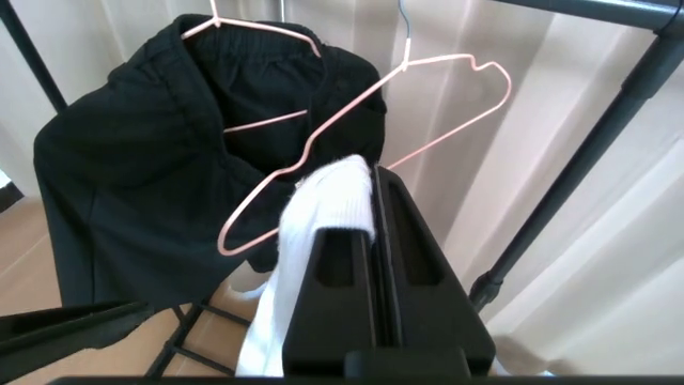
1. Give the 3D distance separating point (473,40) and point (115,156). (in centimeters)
52.0 cm.
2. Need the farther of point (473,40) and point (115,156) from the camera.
Point (473,40).
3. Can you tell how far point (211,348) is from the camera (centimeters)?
117.3 cm.
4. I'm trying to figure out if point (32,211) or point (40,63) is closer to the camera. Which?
Point (40,63).
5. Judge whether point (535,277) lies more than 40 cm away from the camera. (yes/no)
Yes.
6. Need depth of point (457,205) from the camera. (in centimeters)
74.5 cm.
